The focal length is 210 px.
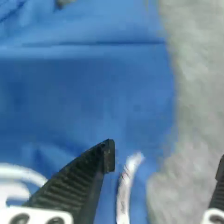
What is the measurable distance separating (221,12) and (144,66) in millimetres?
62

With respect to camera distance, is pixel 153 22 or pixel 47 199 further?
pixel 153 22

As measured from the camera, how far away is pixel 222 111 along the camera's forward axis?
0.16 metres

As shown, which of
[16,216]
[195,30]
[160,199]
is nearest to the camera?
[16,216]

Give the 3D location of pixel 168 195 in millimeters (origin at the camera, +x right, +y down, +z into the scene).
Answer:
(51, 74, 188)

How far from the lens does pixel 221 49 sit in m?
0.15

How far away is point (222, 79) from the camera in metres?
0.15

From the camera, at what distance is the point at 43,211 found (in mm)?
75

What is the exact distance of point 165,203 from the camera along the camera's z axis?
191mm

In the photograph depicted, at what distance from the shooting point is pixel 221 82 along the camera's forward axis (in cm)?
15.3

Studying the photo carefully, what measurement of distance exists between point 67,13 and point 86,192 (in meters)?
0.13

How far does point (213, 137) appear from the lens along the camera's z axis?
16.8 centimetres

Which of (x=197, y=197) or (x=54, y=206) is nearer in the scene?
(x=54, y=206)

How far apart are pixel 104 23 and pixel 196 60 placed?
74mm

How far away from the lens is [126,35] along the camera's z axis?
0.533 ft

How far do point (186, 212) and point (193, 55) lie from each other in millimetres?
137

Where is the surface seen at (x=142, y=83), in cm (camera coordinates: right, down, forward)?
(2.5, -2.3, 16.7)
